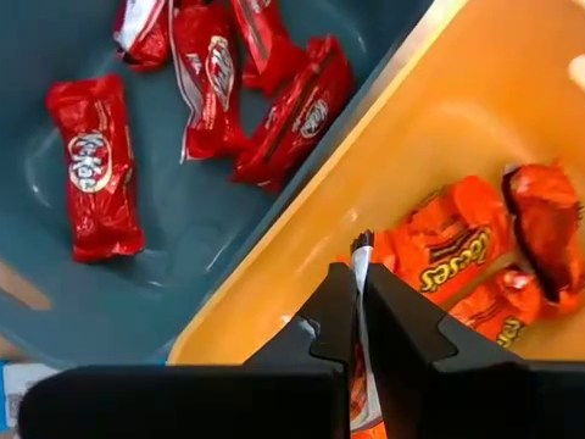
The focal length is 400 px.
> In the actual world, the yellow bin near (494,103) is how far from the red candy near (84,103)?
about 20.0 cm
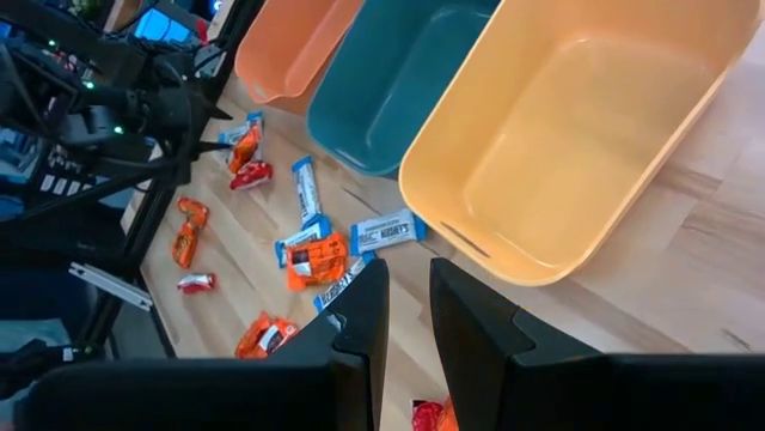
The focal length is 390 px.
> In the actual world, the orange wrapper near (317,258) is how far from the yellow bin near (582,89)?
about 29.3 cm
